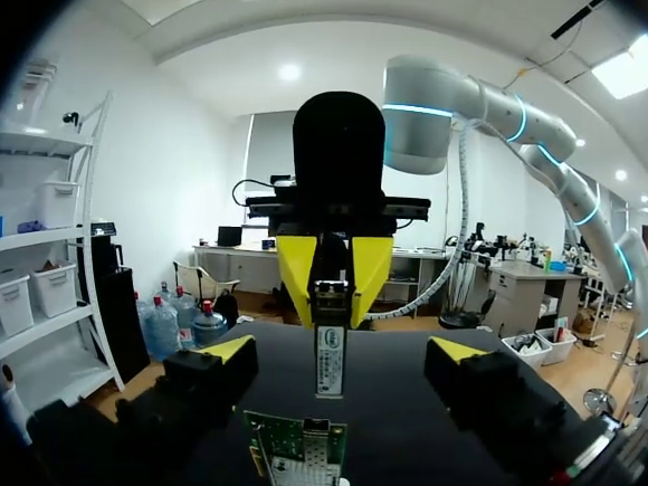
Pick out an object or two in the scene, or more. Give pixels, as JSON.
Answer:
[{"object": "network card", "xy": [298, 456]}, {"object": "optical module", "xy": [330, 362]}]

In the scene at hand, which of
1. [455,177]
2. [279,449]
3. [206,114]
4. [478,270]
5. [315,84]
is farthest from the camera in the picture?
[455,177]

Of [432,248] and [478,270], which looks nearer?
[478,270]

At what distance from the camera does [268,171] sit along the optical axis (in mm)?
2986

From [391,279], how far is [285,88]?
8.191ft

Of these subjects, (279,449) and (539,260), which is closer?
(279,449)

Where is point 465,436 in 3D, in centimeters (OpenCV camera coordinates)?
(18.5, 25.9, 19.0)

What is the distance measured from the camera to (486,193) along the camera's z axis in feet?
8.136

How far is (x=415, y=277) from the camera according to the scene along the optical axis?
98.45 inches

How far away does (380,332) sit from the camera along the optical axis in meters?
0.542

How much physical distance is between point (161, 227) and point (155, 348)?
1.170 metres

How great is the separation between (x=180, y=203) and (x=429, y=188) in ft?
9.633

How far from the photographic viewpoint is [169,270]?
2030 mm

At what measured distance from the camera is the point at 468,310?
193.1 cm

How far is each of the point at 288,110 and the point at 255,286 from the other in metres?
2.459

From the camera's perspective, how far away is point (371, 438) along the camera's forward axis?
0.723ft

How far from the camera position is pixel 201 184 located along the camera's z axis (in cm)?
252.0

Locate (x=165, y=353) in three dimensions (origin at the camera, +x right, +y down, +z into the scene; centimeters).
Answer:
(-118.5, 78.7, 130.0)
